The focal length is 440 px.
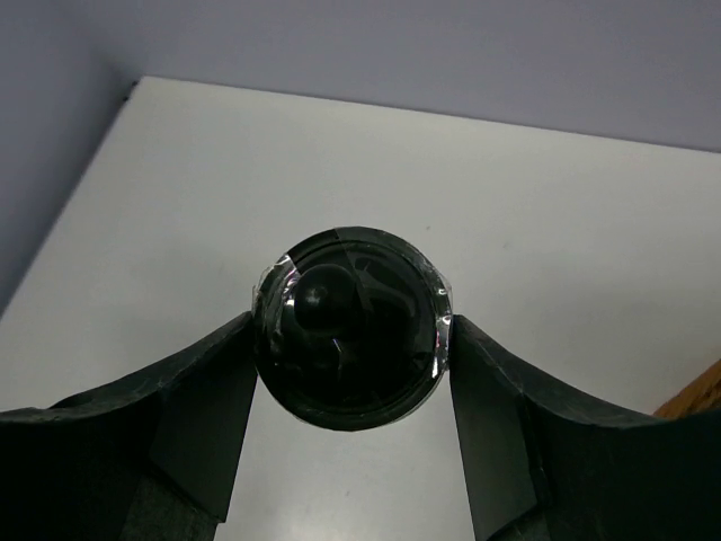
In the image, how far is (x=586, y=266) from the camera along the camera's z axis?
0.42m

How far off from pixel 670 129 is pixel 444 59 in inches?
9.21

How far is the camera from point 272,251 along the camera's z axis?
500mm

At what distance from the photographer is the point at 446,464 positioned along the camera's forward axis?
387 millimetres

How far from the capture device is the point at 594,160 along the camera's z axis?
0.46m

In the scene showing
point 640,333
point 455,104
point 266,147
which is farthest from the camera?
point 266,147

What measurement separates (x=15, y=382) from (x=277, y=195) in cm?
38.2

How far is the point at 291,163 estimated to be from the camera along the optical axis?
1.763 ft

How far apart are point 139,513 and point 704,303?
457 mm

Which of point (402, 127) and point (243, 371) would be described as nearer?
point (243, 371)

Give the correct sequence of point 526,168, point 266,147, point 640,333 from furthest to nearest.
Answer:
point 266,147, point 526,168, point 640,333

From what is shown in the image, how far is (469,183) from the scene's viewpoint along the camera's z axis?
18.74 inches

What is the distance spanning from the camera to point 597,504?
0.182 feet

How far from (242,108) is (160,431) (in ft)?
1.90

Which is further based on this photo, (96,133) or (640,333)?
(96,133)

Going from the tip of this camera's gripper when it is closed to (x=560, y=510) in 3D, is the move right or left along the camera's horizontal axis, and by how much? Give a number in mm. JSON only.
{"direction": "right", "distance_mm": 33}

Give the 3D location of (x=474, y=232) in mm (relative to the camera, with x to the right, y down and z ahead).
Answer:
(108, -36, 455)

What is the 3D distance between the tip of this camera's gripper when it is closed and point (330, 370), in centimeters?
2.3

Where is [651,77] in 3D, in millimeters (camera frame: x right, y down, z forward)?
(250, -169, 388)

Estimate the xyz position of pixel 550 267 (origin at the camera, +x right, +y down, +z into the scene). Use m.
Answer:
(0.174, -0.001, 0.427)

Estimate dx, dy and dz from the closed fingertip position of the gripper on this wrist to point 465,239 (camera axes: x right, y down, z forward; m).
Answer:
(0.104, -0.048, 0.306)

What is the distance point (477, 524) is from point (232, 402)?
69 millimetres

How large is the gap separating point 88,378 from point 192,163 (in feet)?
0.94

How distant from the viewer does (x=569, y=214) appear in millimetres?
441

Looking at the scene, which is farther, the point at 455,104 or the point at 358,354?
the point at 455,104

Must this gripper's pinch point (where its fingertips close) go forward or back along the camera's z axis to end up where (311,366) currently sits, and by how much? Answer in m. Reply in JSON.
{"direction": "back", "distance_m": 0.018}

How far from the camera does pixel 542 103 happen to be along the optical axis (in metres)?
0.46
